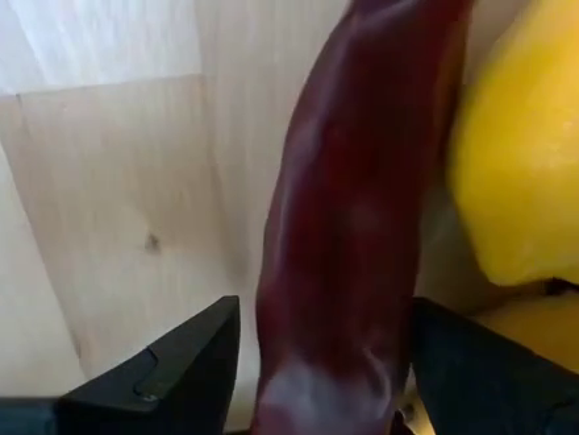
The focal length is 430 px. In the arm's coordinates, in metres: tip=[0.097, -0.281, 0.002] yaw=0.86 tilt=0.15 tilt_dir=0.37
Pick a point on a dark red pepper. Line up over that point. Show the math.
Dark red pepper: pixel (341, 249)
Spot straight below the gripper: (311, 316)
Offset right in the image ≈ 0.001 m
Offset up in the image ≈ 0.028 m
Image right, in the arm's axes = (cos(yaw), sin(yaw)) = (cos(0.86), sin(0.86)) = (0.652, 0.758)
Image up, in the arm's axes = (-sin(yaw), cos(yaw)) = (-0.758, 0.652)
Move = offset right × image right + offset up × image up = 0.001 × (0.652, 0.758) + 0.028 × (-0.758, 0.652) = (-0.021, 0.019) m
Goal = tip + move = (0.097, -0.281) + (-0.021, 0.019) = (0.076, -0.262) m
Length of the move = √((-0.021)² + 0.019²) = 0.028 m
Already lined up (within 0.02 m)? 0.028 ≥ 0.02, so no
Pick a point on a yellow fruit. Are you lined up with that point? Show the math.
Yellow fruit: pixel (578, 145)
Spot straight below the gripper: (311, 316)
Offset right in the image ≈ 0.035 m
Offset up in the image ≈ 0.048 m
Image right, in the arm's axes = (cos(yaw), sin(yaw)) = (cos(0.86), sin(0.86)) = (0.652, 0.758)
Image up, in the arm's axes = (-sin(yaw), cos(yaw)) = (-0.758, 0.652)
Move = offset right × image right + offset up × image up = 0.035 × (0.652, 0.758) + 0.048 × (-0.758, 0.652) = (-0.014, 0.058) m
Goal = tip + move = (0.097, -0.281) + (-0.014, 0.058) = (0.083, -0.223) m
Length of the move = √((-0.014)² + 0.058²) = 0.060 m
Lined up (within 0.02 m)? 0.060 ≥ 0.02, so no
